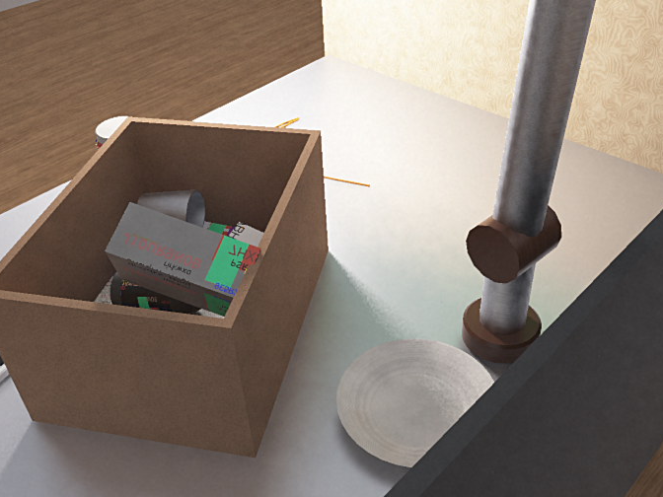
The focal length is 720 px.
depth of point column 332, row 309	41.7 inches
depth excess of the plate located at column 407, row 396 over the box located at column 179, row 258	4.8 inches
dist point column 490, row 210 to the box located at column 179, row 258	24.4 inches
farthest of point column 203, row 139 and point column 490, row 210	point column 490, row 210
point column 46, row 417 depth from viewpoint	35.9 inches
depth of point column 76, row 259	38.1 inches
